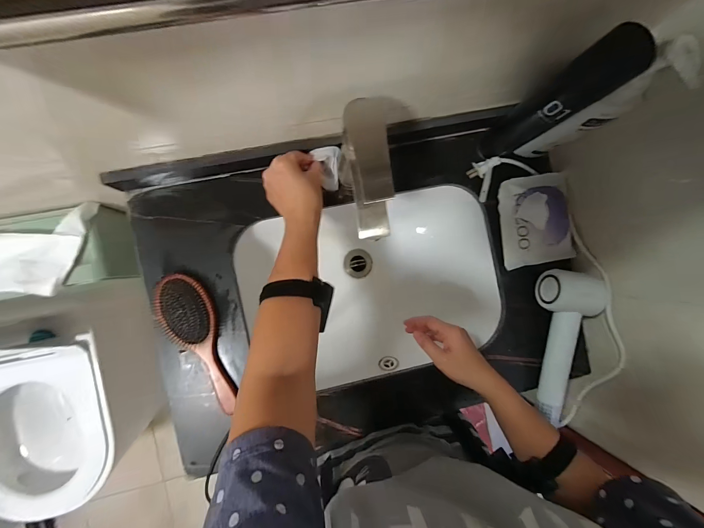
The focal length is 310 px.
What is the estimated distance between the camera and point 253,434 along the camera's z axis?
25.8 centimetres

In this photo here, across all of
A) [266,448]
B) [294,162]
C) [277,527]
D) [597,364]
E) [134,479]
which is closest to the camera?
[277,527]

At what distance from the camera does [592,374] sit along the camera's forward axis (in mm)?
554

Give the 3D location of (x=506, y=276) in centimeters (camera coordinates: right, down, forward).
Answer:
(26.7, 2.1, 53.0)

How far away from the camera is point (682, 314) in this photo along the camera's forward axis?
386 millimetres

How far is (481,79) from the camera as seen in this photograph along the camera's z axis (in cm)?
47.7

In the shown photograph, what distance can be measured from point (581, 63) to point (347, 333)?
0.551m

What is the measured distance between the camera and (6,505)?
31.39 inches

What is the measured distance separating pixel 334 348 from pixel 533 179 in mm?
477

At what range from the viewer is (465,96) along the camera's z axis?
500 millimetres

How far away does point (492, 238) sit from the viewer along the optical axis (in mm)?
533

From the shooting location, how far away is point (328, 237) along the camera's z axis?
66.1 cm

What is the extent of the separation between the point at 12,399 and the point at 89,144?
0.867m

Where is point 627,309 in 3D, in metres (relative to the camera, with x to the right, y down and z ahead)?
(0.422, 0.070, 0.470)

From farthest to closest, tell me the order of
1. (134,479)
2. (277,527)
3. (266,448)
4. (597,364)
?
(134,479), (597,364), (266,448), (277,527)

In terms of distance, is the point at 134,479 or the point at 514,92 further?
the point at 134,479

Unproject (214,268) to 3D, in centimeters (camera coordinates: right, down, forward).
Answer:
(-21.5, 0.7, 48.1)

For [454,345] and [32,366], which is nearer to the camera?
[454,345]

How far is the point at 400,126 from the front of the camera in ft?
1.610

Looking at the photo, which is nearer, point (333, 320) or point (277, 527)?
point (277, 527)

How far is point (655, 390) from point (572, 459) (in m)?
0.201

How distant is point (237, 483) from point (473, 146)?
55.7 cm

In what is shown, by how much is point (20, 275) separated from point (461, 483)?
0.720 meters
